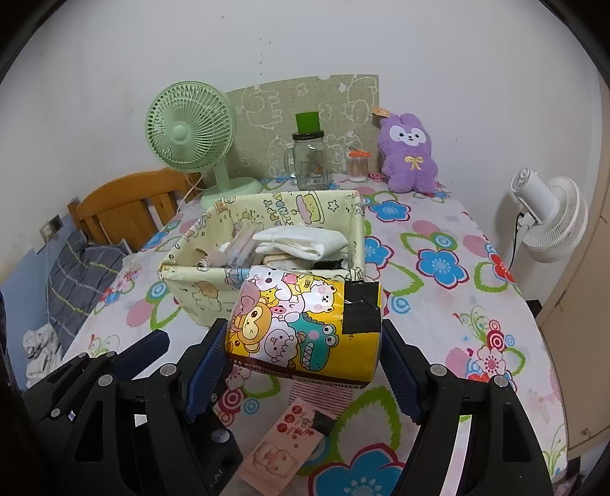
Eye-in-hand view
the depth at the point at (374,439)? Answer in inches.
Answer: 5.7 in.
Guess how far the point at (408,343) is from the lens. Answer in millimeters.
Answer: 210 mm.
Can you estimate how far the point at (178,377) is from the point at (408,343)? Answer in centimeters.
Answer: 21.1 cm.
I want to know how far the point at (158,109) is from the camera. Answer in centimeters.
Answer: 34.2 cm.
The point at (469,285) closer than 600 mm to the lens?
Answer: Yes.
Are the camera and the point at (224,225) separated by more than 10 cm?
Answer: Yes.
